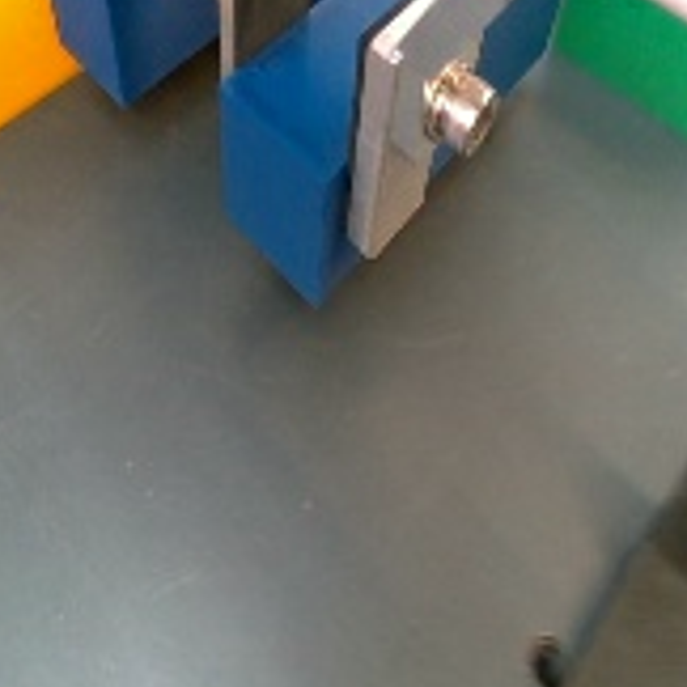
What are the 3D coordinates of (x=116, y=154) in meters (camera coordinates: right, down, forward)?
(-0.066, -0.041, 0.185)

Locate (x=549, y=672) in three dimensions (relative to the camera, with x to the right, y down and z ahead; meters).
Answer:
(0.038, 0.046, 0.132)

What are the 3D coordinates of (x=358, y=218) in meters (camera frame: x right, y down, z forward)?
(0.003, -0.019, 0.136)

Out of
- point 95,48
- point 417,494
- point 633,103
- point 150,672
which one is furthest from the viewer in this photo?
point 633,103

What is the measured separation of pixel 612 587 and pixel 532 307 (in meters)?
0.05

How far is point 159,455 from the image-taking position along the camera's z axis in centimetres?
14.4

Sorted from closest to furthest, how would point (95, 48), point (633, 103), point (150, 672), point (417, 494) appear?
point (150, 672), point (417, 494), point (95, 48), point (633, 103)

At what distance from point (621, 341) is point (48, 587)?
0.448 ft

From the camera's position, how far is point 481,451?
151 mm

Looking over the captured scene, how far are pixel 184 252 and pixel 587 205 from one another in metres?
0.11

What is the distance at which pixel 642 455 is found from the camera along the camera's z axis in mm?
154

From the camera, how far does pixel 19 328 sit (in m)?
0.16

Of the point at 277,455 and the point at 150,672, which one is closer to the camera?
the point at 150,672

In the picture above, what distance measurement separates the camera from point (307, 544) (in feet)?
0.46

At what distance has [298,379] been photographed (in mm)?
156

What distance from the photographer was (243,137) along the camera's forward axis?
0.14 m

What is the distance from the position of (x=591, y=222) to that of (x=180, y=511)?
0.12 meters

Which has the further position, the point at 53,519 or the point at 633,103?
the point at 633,103

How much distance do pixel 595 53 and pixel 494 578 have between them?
135 millimetres

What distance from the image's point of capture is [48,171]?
18.0cm

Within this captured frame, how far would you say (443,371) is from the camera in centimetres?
16.0

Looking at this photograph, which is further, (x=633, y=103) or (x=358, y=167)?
(x=633, y=103)
